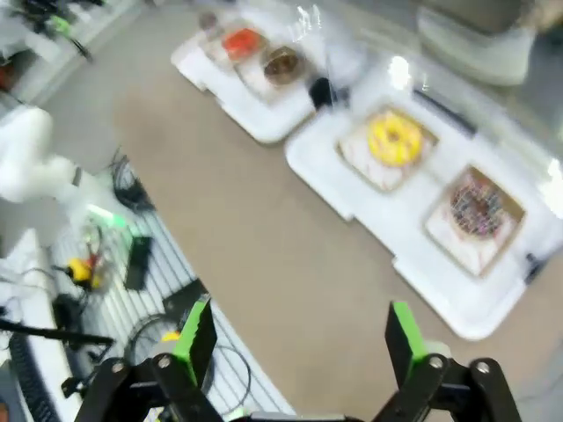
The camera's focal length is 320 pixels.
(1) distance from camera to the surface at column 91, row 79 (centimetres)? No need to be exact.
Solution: 274 centimetres.
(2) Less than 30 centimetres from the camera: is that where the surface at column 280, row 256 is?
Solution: No.
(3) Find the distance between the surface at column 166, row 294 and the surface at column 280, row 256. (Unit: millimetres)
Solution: 364 millimetres.
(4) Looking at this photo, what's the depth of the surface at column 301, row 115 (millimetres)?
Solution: 598 millimetres.
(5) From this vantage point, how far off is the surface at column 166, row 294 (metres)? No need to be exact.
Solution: 0.73 metres.
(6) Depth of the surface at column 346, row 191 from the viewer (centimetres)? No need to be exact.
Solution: 53 centimetres.
